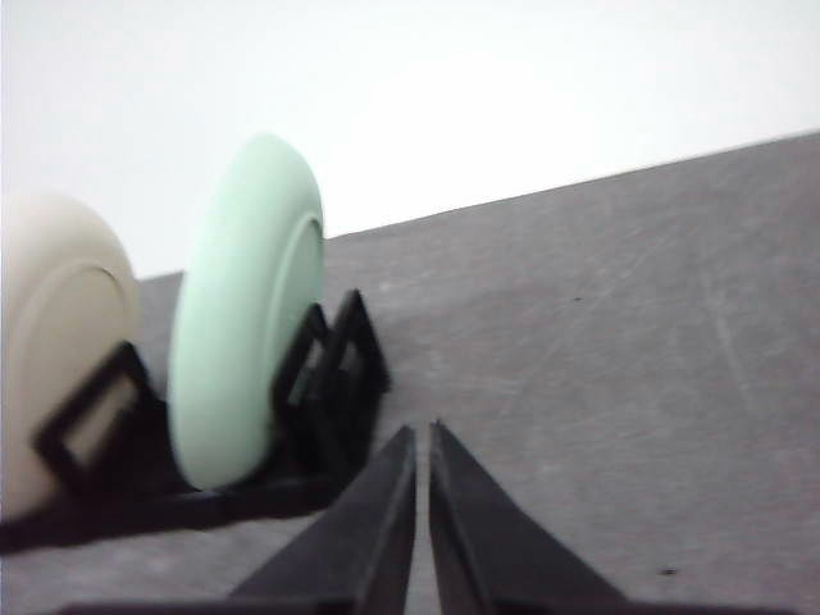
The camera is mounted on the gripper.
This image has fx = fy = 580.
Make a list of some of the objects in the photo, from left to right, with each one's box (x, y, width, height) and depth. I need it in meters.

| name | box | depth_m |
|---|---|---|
| black dish rack | [0, 290, 390, 264] | 0.298 |
| beige plate | [0, 196, 137, 324] | 0.338 |
| mint green plate | [169, 135, 154, 354] | 0.254 |

